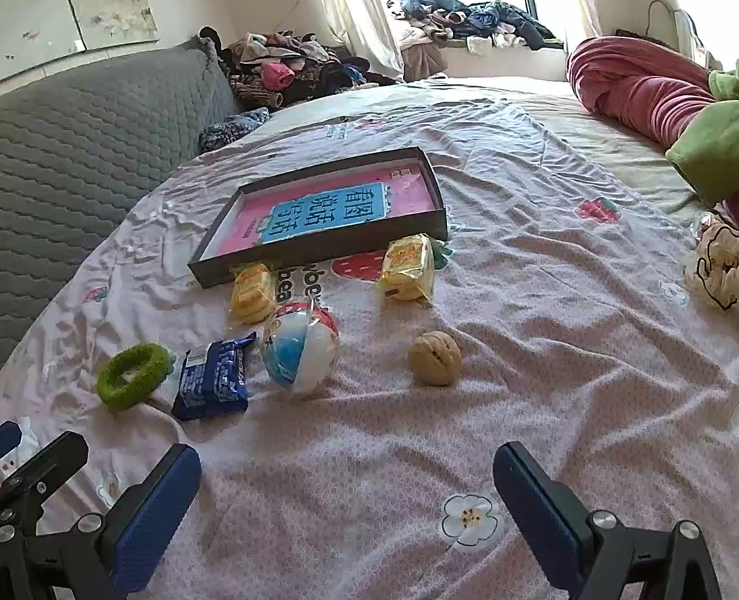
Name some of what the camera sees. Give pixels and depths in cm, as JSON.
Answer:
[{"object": "tan walnut", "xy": [435, 357], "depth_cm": 20.7}]

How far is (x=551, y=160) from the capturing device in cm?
48.0

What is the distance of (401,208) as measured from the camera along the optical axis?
1.399 feet

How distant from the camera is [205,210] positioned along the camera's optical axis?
0.597m

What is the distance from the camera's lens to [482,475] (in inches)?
6.54

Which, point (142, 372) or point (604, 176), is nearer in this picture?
point (142, 372)

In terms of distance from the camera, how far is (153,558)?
2.34 inches

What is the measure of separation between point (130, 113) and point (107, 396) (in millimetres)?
1098

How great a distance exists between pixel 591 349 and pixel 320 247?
0.911 ft

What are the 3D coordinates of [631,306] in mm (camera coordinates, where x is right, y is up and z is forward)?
(209, 3, 225)

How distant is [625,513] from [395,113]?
0.949 metres

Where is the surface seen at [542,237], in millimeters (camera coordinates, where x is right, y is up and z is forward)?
(171, 66, 317)

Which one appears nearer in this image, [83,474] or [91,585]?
[91,585]

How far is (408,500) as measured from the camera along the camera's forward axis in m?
0.162

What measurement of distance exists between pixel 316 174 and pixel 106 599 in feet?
1.891

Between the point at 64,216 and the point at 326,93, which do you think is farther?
the point at 326,93

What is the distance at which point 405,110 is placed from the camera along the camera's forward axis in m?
0.850

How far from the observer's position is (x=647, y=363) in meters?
0.183
